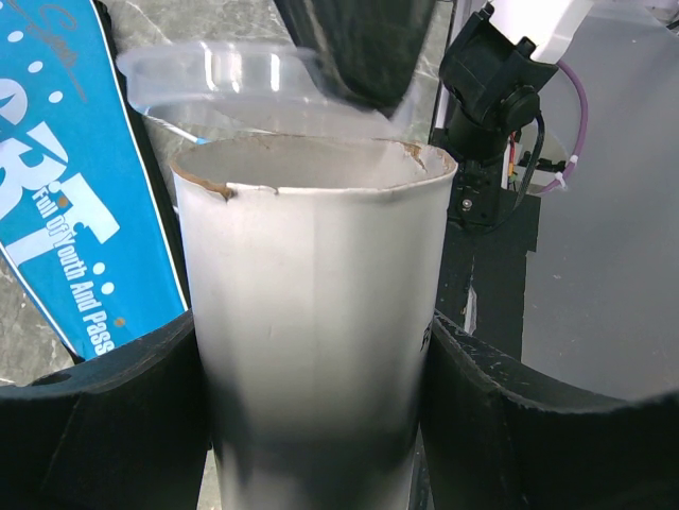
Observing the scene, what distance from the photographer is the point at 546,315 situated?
393 millimetres

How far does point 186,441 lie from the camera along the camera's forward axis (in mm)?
104

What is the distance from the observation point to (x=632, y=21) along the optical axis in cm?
54.6

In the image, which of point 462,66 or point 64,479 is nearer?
point 64,479

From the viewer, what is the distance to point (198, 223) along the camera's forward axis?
0.084 metres

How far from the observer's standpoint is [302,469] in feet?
0.334

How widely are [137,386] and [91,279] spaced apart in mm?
375

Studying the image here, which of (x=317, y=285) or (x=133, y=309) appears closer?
(x=317, y=285)

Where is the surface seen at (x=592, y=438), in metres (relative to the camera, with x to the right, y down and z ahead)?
(0.029, 0.020, 0.046)

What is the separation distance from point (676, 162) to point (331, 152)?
0.510 m

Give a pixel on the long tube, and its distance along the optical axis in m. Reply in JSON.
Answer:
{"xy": [318, 350], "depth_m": 0.088}

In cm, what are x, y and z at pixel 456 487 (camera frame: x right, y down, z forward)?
(2.6, 5.0, 9.0)

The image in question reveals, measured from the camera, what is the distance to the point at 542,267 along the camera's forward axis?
41.2 centimetres

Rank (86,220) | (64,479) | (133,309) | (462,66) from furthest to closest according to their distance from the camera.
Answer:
(86,220) → (133,309) → (462,66) → (64,479)

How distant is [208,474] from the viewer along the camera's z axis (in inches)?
13.65

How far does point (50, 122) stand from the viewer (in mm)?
455

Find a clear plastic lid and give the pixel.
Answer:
[213,81]

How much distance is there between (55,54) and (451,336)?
0.597 meters
